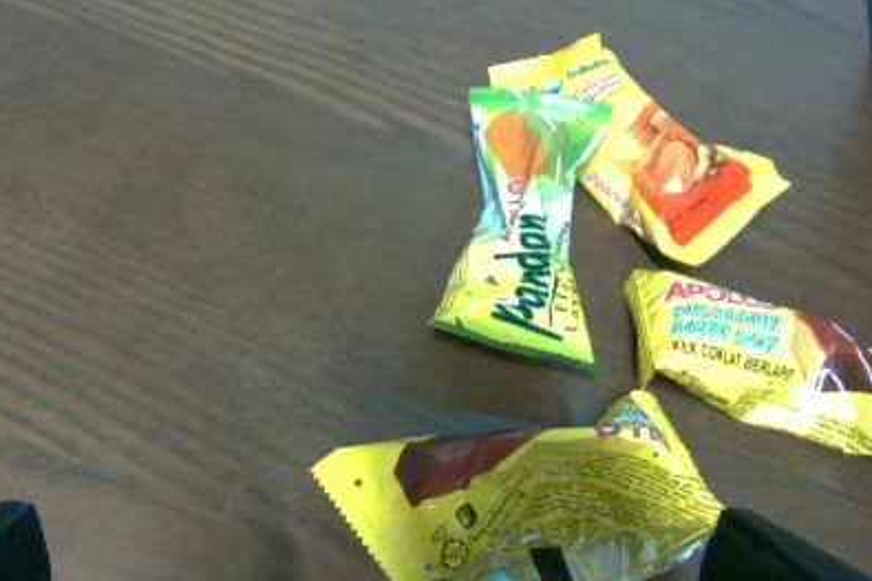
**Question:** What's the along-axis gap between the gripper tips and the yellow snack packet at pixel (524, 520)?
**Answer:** 7 centimetres

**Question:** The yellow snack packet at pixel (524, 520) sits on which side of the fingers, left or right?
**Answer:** right

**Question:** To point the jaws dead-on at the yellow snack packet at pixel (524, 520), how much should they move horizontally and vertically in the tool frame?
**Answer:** right: 4 centimetres, down: 6 centimetres

